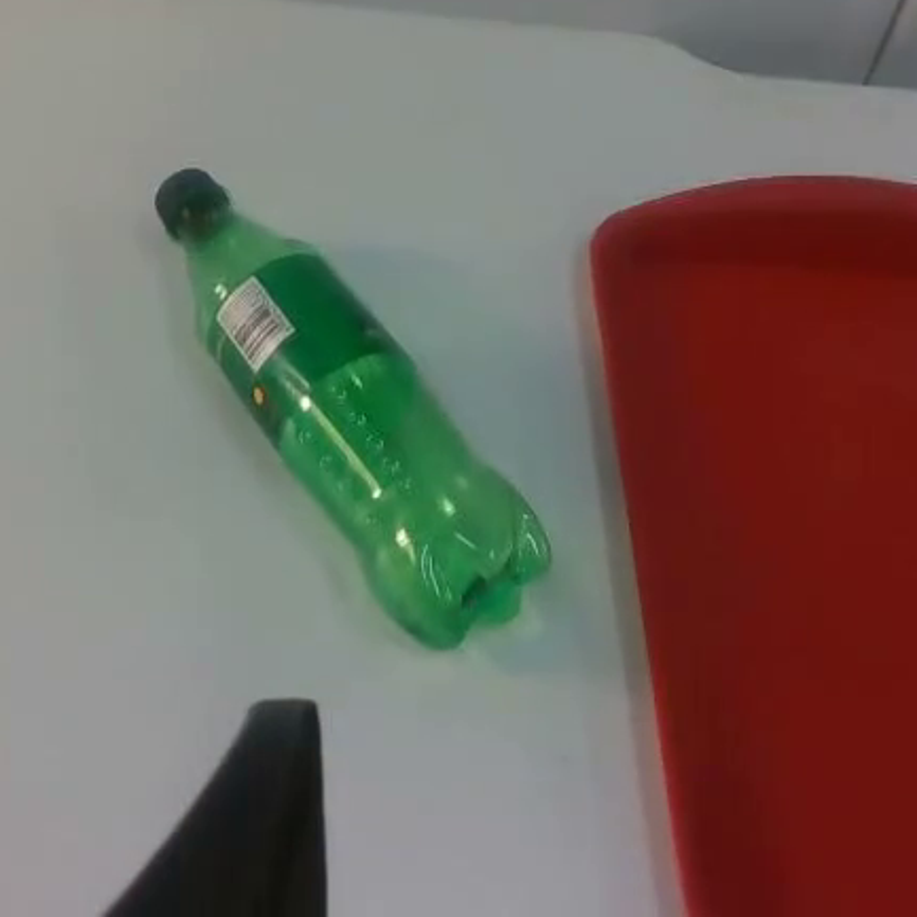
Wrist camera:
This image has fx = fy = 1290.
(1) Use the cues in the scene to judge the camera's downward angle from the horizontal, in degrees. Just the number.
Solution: 50
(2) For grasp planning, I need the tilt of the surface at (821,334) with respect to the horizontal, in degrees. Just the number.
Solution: 0
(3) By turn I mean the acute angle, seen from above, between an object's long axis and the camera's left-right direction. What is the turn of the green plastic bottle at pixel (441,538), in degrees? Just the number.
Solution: 54
